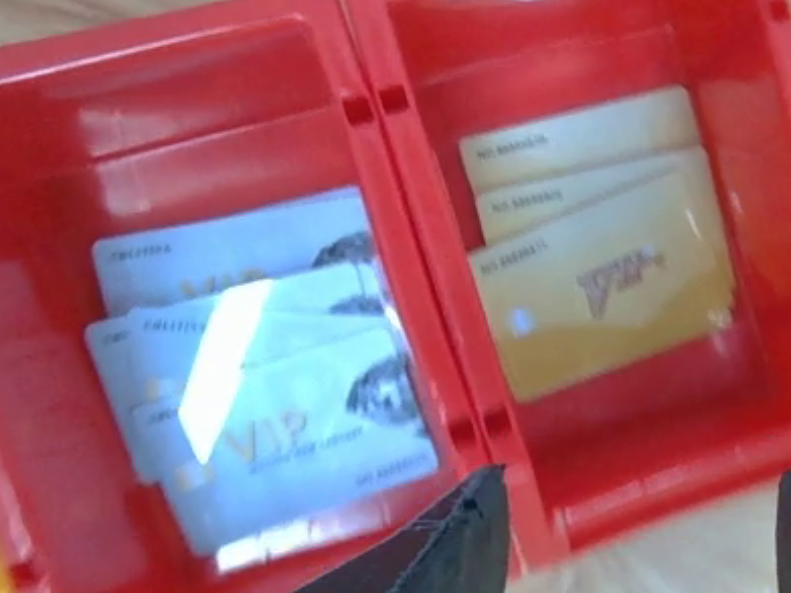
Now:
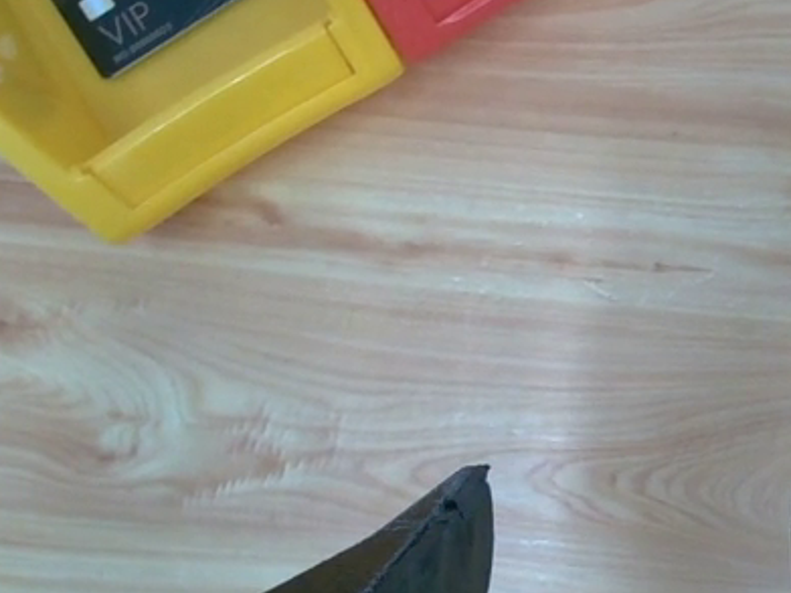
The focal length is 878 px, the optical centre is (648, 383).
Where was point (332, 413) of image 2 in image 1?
out of view
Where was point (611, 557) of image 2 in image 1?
out of view
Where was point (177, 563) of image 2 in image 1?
out of view
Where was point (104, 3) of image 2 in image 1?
out of view
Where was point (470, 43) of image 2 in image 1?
out of view
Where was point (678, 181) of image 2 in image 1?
out of view
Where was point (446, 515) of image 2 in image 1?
on the gripper
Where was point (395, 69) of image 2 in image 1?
out of view
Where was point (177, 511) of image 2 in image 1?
out of view
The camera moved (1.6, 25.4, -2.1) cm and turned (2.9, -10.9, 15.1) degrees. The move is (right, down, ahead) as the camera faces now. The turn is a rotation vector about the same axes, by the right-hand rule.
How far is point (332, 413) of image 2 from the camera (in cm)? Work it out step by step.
Same point in image 1: out of view, so can't triangulate
Estimated depth: about 32.7 cm
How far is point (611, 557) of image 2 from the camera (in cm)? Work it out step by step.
Same point in image 1: out of view, so can't triangulate
Estimated depth: about 32.7 cm
